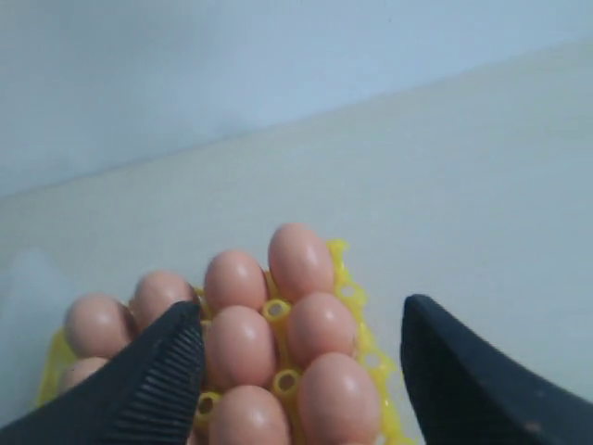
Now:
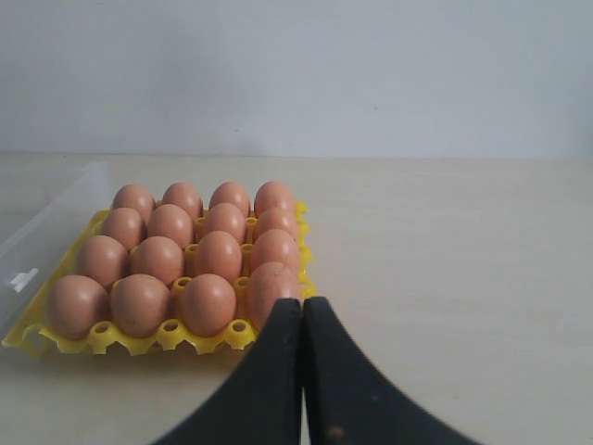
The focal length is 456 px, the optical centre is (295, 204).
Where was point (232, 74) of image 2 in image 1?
[173, 37]
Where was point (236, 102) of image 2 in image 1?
[194, 73]
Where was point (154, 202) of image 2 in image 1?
[122, 308]
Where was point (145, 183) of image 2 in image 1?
[112, 225]
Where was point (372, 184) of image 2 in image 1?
[416, 139]
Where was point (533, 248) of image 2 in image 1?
out of view
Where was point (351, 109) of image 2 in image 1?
[357, 35]
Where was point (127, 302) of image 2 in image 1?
out of view
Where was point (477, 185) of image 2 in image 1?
[566, 98]
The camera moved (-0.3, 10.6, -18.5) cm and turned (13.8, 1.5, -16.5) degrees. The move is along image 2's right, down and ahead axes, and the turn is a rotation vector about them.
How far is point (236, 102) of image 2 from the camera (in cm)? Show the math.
In image 1: (194, 73)
Lens distortion: small
With the camera's turn undone = (194, 73) rotated by (-13.8, -1.5, 16.5) degrees = (211, 161)
Shift in y = 161 − 102 = 59 px
Pixels from centre = 161 − 204 = -43 px
Depth = (focal length × move down − pixels from centre × move ahead) ÷ shift = (456 × 10.6 − (-43) × (-18.5)) ÷ 59 = (4833.6 − 795.5) ÷ 59 = 4038.1 ÷ 59 = 68.4 cm
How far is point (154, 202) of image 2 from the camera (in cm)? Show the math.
In image 1: (122, 308)
Lens distortion: small
With the camera's turn undone = (122, 308) rotated by (-13.8, -1.5, 16.5) degrees = (54, 370)
Shift in y = 370 − 202 = 168 px
Pixels from centre = 370 − 204 = 166 px
Depth = (focal length × move down − pixels from centre × move ahead) ÷ shift = (456 × 10.6 − 166 × (-18.5)) ÷ 168 = (4833.6 − (-3071)) ÷ 168 = 7904.6 ÷ 168 = 47.1 cm
